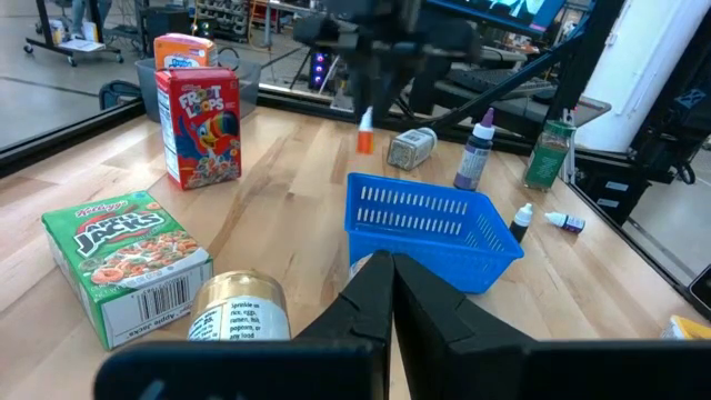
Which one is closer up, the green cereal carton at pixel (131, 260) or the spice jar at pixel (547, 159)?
The green cereal carton.
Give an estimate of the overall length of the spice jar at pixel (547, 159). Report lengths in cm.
12.0 centimetres.
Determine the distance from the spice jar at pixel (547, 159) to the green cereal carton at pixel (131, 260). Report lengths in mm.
607 millimetres.
